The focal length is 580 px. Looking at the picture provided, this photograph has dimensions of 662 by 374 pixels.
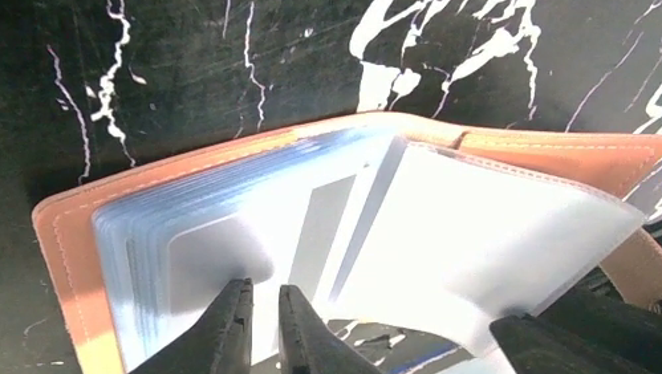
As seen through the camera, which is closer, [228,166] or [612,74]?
[228,166]

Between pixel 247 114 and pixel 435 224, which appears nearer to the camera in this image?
pixel 247 114

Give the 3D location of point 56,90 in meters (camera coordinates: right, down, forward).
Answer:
(-0.046, -0.016, 0.092)

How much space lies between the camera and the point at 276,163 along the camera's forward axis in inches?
4.97

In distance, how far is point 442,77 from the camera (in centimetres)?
14.5

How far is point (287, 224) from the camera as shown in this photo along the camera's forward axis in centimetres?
14.0

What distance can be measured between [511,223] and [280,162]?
0.068 meters

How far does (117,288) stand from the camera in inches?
5.22

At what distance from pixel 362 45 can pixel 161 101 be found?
0.043 m

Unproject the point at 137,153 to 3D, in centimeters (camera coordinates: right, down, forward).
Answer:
(-3.9, -0.7, 11.2)

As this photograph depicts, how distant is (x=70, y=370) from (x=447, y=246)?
121 mm

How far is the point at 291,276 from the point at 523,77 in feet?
0.274

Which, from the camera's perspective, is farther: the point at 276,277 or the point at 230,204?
the point at 276,277

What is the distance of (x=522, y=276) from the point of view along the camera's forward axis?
6.78 inches

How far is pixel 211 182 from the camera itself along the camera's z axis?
0.397 ft

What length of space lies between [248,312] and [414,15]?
7.3cm

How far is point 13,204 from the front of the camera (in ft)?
0.347

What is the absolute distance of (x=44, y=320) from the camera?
141 millimetres

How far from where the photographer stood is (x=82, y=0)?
0.273ft

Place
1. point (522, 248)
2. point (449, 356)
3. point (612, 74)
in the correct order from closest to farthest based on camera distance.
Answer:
point (522, 248) < point (612, 74) < point (449, 356)

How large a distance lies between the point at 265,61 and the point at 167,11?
0.024 m

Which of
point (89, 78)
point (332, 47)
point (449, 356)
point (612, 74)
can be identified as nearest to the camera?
point (89, 78)

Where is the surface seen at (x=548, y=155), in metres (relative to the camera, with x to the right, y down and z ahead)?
(0.057, -0.008, 0.160)
